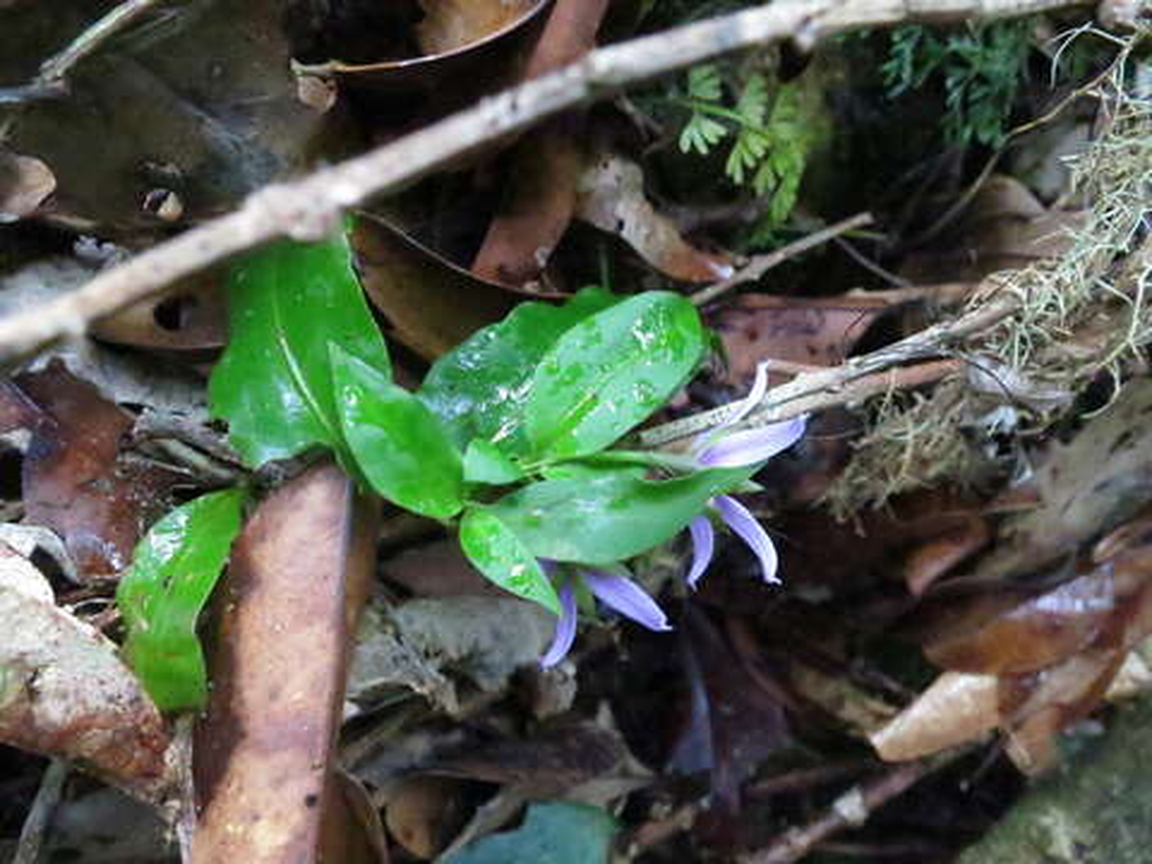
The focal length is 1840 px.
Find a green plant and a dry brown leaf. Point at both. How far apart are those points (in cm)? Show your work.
Green plant: at (457, 445), depth: about 29.3 cm
Dry brown leaf: at (87, 474), depth: about 29.8 cm
Difference across the image: about 6.1 cm
Depth difference = 29.8 - 29.3 = 0.5 cm
Straight-line distance = sqrt(difference across the image^2 + depth difference^2) = sqrt(6.1^2 + 0.5^2) = 6.1 cm
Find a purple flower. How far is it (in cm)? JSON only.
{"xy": [735, 459], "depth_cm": 29.1}
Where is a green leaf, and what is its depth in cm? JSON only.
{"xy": [608, 512], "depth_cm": 27.6}
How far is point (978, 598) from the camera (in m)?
0.355
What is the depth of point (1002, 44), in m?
0.346
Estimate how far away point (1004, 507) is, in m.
0.345
